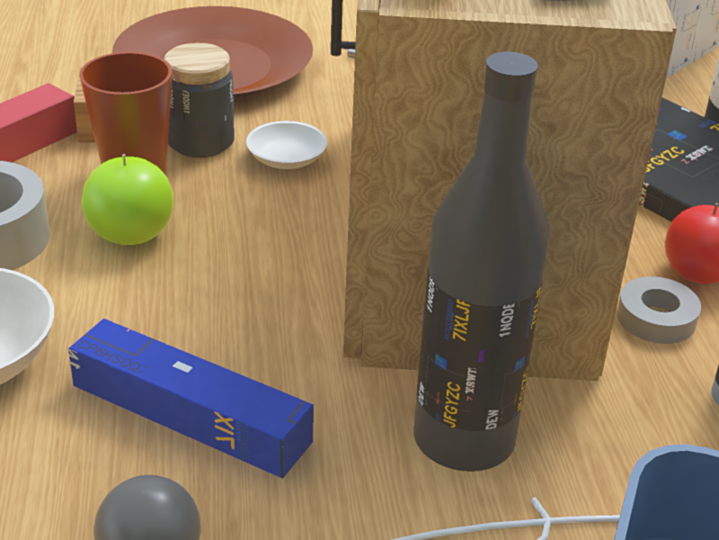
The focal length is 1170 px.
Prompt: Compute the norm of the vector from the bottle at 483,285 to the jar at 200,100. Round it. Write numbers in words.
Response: forty-eight centimetres

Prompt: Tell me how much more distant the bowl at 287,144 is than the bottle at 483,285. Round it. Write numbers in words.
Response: forty-four centimetres

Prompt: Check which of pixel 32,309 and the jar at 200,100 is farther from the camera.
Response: the jar at 200,100

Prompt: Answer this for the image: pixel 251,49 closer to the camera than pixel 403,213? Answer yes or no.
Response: no

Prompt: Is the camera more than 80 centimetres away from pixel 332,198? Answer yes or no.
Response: yes

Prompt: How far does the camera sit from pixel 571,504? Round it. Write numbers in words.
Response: eighty-one centimetres

